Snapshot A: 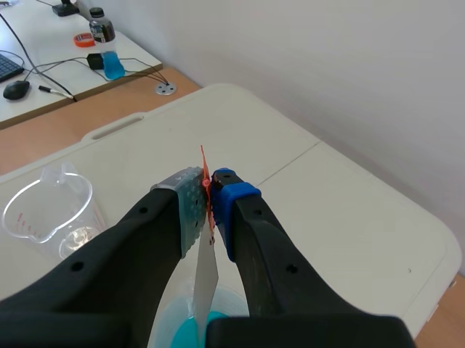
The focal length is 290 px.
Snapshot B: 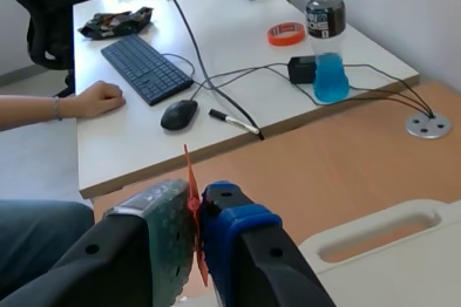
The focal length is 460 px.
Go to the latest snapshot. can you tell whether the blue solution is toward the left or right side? right
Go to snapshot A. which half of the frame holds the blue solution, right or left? left
